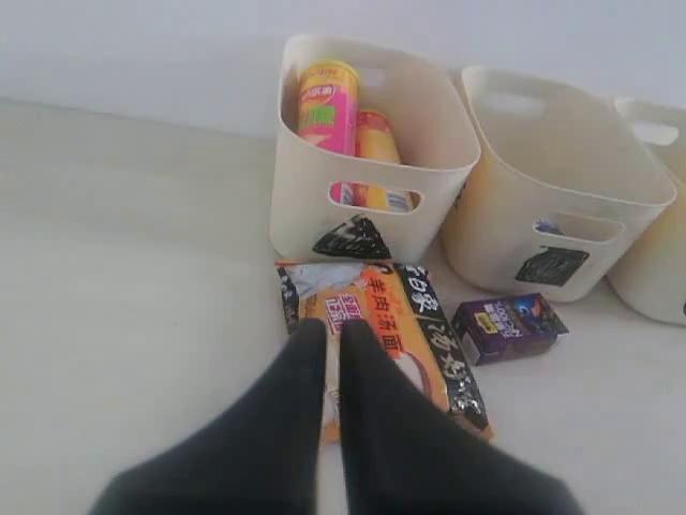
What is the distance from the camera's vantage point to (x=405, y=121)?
2.057 feet

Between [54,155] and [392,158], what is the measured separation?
355mm

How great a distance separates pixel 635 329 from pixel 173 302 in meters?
0.453

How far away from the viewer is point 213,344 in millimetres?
420

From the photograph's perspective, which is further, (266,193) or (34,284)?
(266,193)

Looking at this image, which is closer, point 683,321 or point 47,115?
point 683,321

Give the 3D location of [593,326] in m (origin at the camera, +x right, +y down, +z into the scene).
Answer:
(0.252, 0.093, 0.532)

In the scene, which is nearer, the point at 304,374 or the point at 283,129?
the point at 304,374

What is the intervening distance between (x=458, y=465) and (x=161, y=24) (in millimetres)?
606

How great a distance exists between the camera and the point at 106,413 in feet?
1.188

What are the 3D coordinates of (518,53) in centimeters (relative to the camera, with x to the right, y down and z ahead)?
(20.2, -20.6, 60.7)

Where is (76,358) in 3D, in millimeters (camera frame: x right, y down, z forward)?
(-192, 91, 387)

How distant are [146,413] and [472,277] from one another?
12.74 inches

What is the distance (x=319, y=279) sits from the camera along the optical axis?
45.3 centimetres

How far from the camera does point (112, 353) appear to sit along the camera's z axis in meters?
0.396

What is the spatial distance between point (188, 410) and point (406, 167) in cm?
23.8

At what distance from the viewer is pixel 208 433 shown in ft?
0.223

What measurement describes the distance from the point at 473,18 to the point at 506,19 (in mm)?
36

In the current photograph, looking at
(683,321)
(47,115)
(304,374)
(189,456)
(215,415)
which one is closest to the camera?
(189,456)

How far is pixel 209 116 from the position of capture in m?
0.645

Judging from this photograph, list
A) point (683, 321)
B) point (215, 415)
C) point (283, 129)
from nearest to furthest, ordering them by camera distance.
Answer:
point (215, 415) < point (283, 129) < point (683, 321)

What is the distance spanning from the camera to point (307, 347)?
9.9 cm

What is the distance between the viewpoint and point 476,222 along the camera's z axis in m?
0.497
